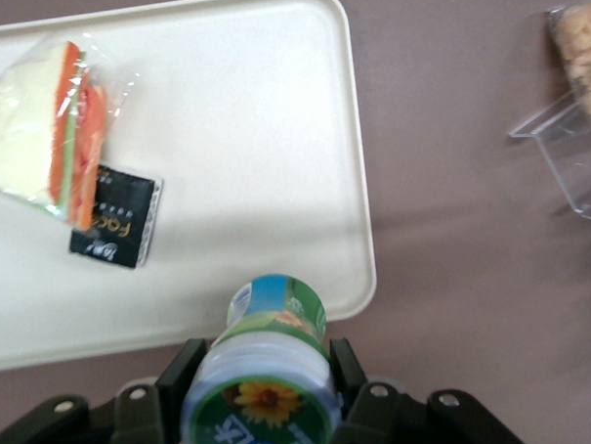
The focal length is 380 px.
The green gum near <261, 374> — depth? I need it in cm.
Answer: Its depth is about 11.7 cm.
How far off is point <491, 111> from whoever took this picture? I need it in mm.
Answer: 309 mm or so.
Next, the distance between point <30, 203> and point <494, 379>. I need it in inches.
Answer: Best guess: 16.3 in.
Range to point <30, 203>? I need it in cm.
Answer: 24.7 cm, roughly.
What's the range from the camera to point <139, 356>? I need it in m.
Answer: Somewhere near 0.338 m.
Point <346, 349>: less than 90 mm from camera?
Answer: nope
